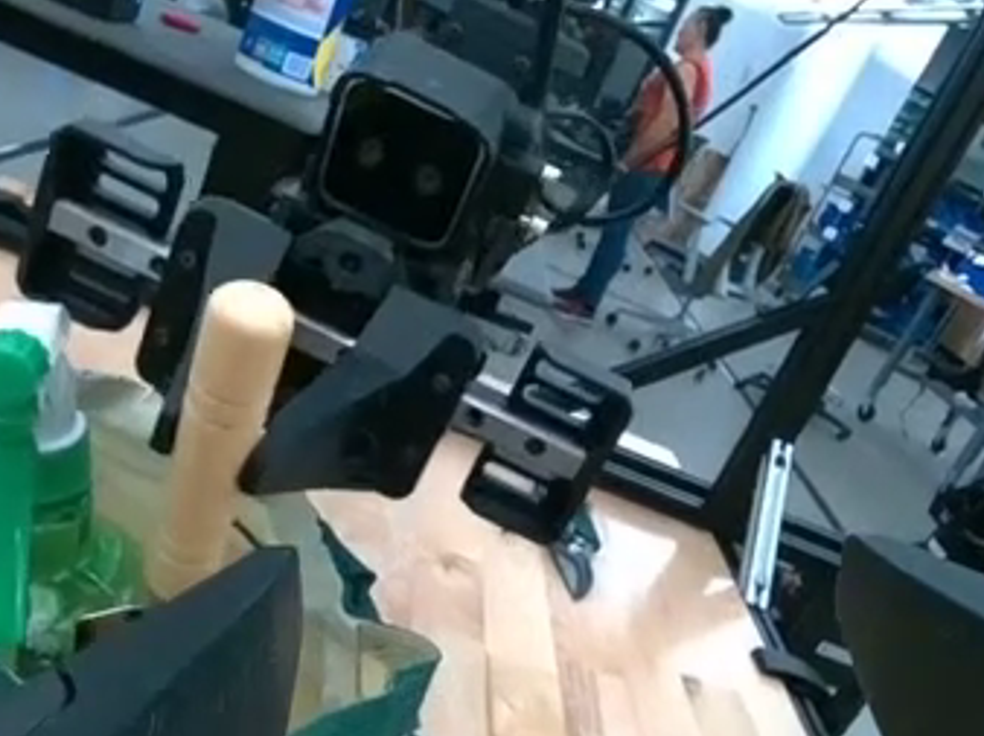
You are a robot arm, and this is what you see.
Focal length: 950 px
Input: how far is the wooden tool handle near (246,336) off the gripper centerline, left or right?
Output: Left by 2 in.
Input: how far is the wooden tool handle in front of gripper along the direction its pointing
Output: 3 in.
